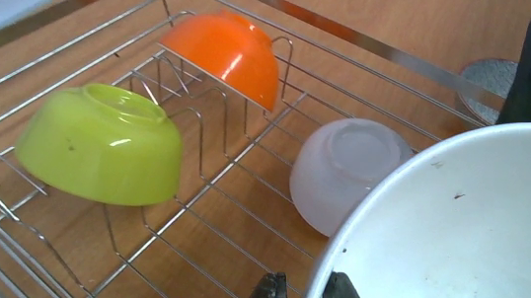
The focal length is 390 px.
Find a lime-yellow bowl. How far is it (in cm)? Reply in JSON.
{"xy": [100, 142], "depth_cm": 24.0}
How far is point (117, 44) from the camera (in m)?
0.482
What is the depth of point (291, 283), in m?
0.313
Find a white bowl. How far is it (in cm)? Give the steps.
Position in the image: (349, 154)
Edge pixels: (297, 209), (381, 125)
Size in pixels = √((381 - 297)² + (209 - 125)²) = 119 px
True size ≈ 9.8 cm
Depth = focal length × true size / size in pixels = 390 × 9.8 / 119 = 32.1 cm
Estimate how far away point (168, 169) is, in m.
0.274
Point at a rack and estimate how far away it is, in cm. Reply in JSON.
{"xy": [128, 294], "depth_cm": 29.9}
